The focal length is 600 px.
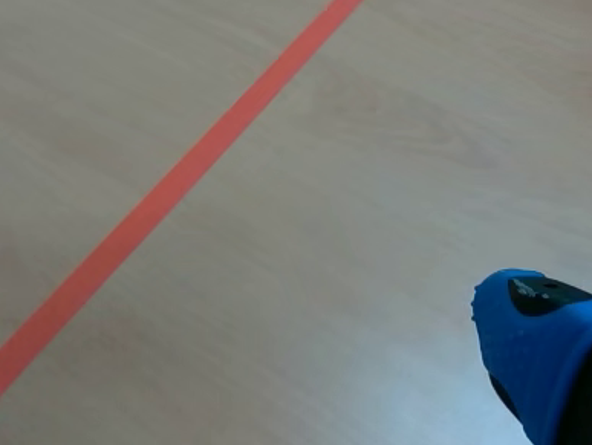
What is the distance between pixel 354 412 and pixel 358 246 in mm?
101

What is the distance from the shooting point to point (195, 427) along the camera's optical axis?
29.9 cm

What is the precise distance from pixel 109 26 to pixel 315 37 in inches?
6.28

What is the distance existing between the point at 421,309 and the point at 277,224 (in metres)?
0.101

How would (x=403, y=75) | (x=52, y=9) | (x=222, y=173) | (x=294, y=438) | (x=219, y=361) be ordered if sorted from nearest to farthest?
(x=294, y=438)
(x=219, y=361)
(x=222, y=173)
(x=403, y=75)
(x=52, y=9)

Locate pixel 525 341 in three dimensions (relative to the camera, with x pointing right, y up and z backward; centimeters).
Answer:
(3.7, -1.9, -9.6)

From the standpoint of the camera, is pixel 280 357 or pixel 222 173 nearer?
pixel 280 357

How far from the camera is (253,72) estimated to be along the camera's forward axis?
0.445 m

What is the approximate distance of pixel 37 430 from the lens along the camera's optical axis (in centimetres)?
29.7

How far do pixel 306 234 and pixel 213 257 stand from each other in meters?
0.058

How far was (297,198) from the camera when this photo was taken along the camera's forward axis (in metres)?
0.381

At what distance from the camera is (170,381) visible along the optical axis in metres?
0.313

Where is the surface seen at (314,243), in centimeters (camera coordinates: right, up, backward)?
(1.1, -1.3, -36.2)

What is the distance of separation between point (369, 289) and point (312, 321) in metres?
0.039

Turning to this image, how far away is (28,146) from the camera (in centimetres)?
40.5

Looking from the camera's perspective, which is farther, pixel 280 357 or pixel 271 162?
pixel 271 162

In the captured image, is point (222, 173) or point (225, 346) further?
point (222, 173)

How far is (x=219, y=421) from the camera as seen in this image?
30.1 cm

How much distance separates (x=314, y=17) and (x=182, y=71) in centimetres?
11.3

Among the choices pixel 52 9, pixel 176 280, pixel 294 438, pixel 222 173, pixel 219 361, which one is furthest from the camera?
pixel 52 9

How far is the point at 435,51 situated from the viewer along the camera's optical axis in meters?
0.458

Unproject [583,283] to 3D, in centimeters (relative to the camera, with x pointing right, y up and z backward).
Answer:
(16.8, -3.6, -34.7)

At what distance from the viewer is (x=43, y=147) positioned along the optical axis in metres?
0.405
